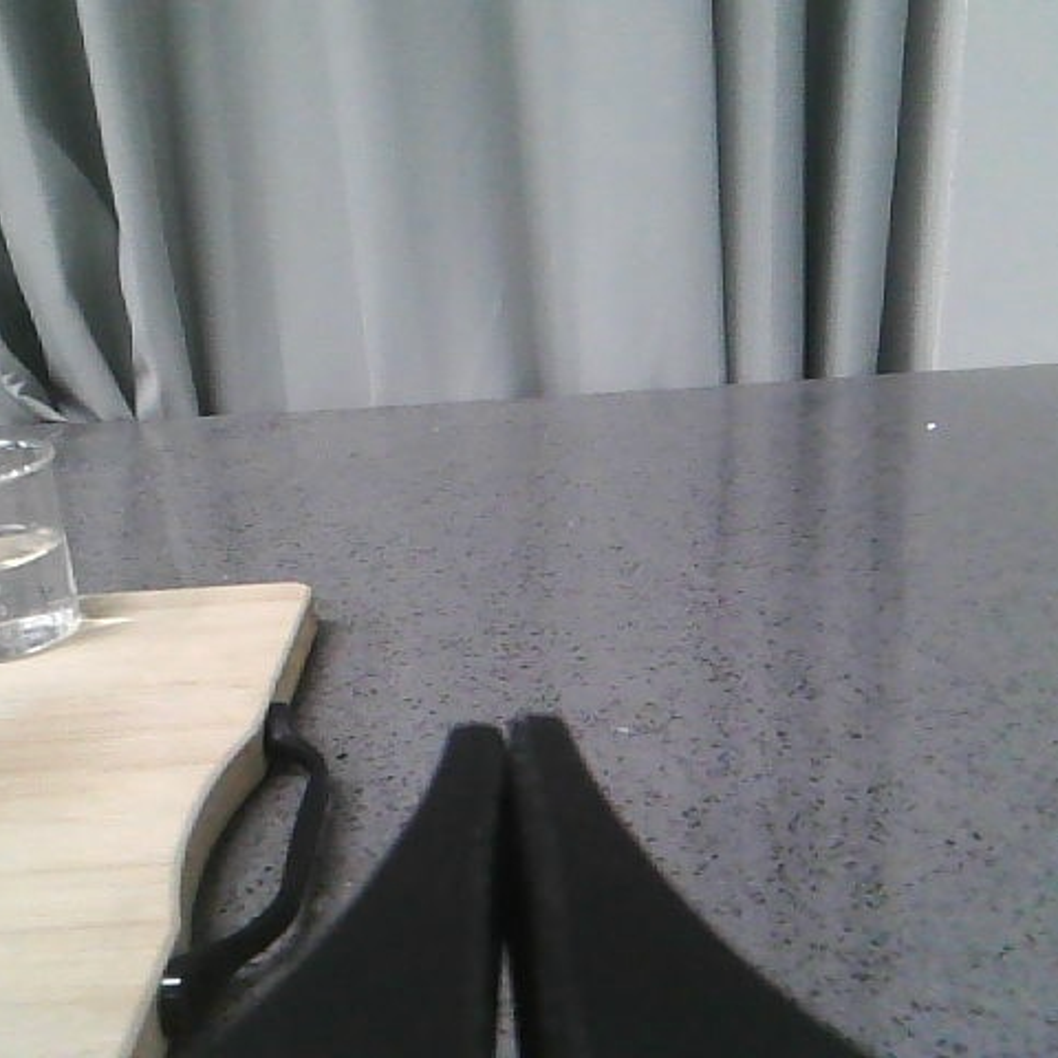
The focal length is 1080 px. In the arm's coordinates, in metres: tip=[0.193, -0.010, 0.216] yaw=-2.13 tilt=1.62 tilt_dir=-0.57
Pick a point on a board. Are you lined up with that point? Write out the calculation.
Board: pixel (16, 816)
Where the gripper would land, going straight down: below the picture
Offset right in the picture ≈ -0.130 m
Offset up in the picture ≈ 0.131 m
Picture right, in the arm's axes = (cos(yaw), sin(yaw)) = (cos(-2.13), sin(-2.13)) = (-0.531, -0.848)
Picture up, in the arm's axes = (-sin(yaw), cos(yaw)) = (0.848, -0.531)
Move = offset right × picture right + offset up × picture up = -0.130 × (-0.531, -0.848) + 0.131 × (0.848, -0.531) = (0.180, 0.041) m
New position = tip + move = (0.193, -0.010) + (0.180, 0.041) = (0.373, 0.031) m
Length of the move = √(0.180² + 0.041²) = 0.185 m
Lined up (within 0.02 m)? 0.185 ≥ 0.02, so no
